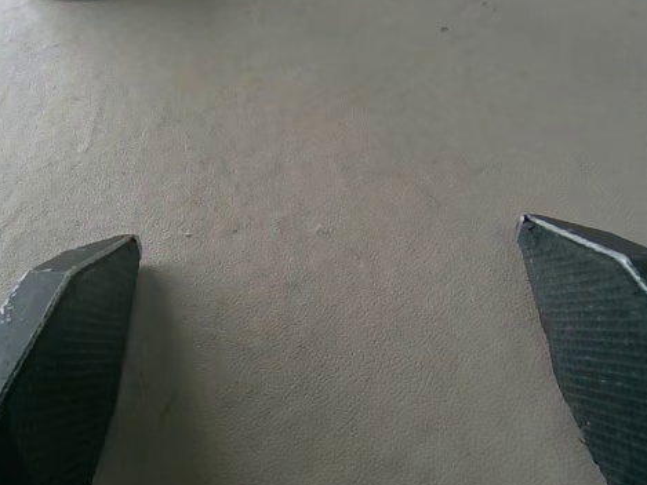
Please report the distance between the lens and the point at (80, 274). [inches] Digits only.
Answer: 2.9
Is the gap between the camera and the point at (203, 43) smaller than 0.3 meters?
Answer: Yes
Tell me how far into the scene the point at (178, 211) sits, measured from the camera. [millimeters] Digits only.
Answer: 113
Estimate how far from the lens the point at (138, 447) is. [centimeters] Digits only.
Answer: 8.5
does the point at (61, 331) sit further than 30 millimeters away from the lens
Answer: Yes
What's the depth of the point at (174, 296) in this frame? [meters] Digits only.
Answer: 0.101
